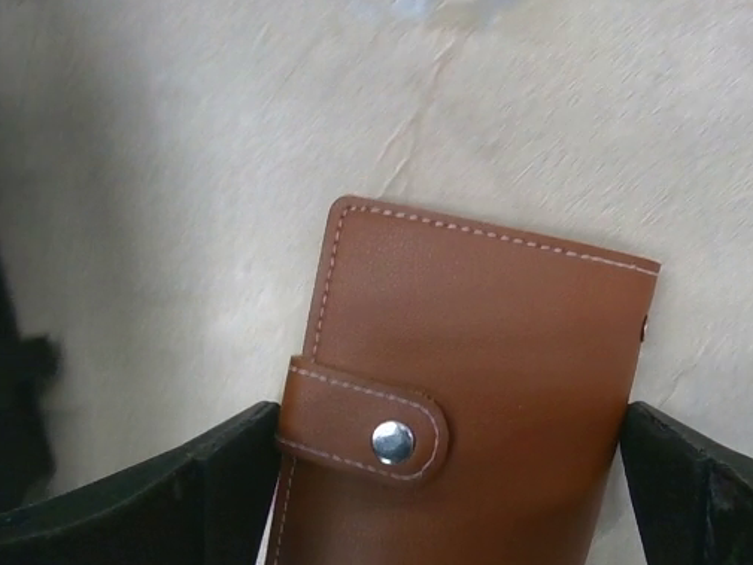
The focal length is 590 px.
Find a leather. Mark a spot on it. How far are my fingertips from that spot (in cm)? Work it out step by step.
Where the fingertips would meet: at (451, 416), depth ~ 15.0 cm
Leather: at (500, 327), depth ~ 13.3 cm
Ahead = object depth - fingertip depth = 13.3 - 15.0 = -1.7 cm
Right of the fingertips ~ 1.1 cm
Down from the fingertips ~ -2.2 cm
Distance = sqrt(ahead**2 + right**2 + down**2) = sqrt((-1.7)**2 + 1.1**2 + (-2.2)**2) = 3.0 cm
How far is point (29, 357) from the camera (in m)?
0.137
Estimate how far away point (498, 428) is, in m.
0.134
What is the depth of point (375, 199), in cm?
13.4
